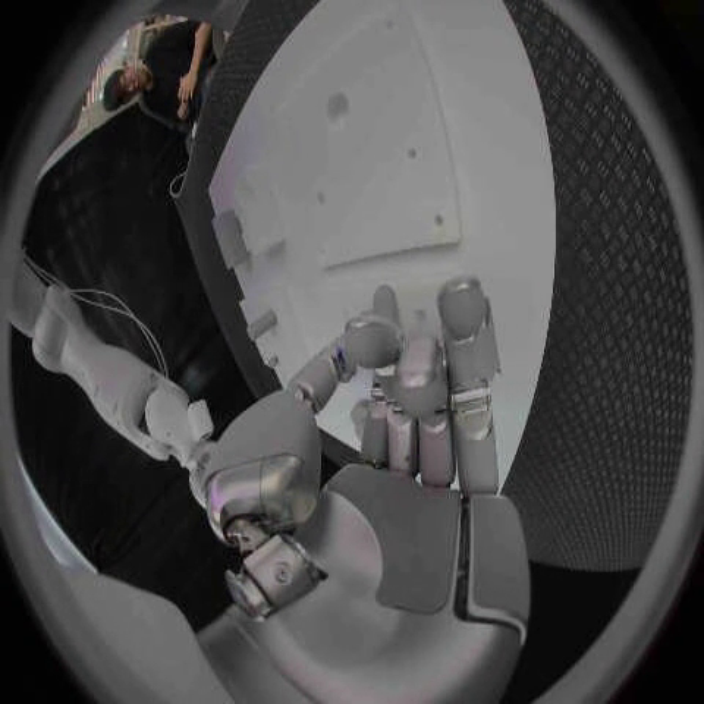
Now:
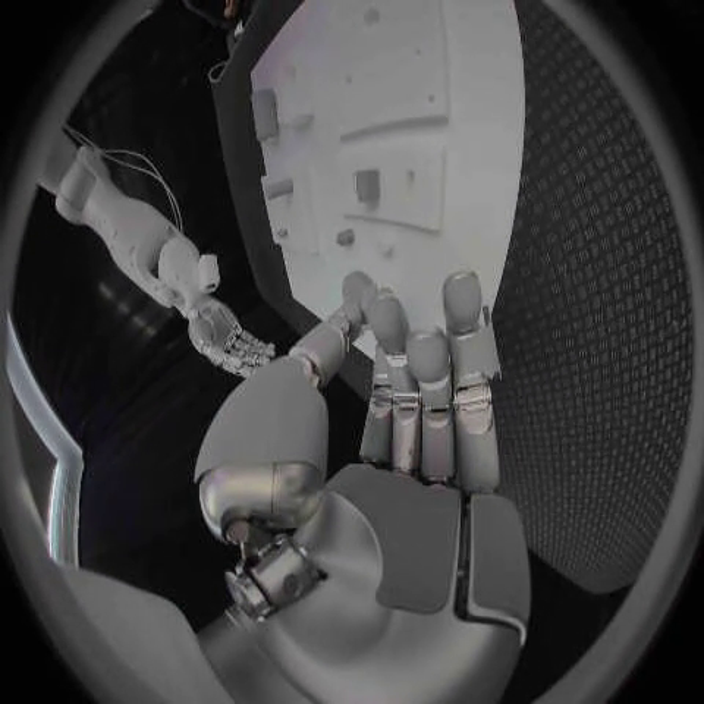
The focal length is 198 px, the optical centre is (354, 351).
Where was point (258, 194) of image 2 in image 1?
[240, 316]
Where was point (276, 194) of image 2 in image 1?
[261, 330]
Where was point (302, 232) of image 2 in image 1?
[297, 364]
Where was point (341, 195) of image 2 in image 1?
[335, 332]
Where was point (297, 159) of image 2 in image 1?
[275, 288]
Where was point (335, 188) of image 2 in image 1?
[327, 324]
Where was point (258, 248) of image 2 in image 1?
[249, 365]
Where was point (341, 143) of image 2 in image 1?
[324, 273]
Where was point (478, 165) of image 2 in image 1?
[500, 289]
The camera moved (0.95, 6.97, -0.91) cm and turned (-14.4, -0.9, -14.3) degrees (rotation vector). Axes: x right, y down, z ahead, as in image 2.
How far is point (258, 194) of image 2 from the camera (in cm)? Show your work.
Match in image 1: (240, 316)
Lens distortion: too large to triangulate
Estimated depth ~ 34.6 cm
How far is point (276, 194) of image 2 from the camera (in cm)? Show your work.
Match in image 1: (261, 330)
Lens distortion: too large to triangulate
Estimated depth ~ 21.4 cm
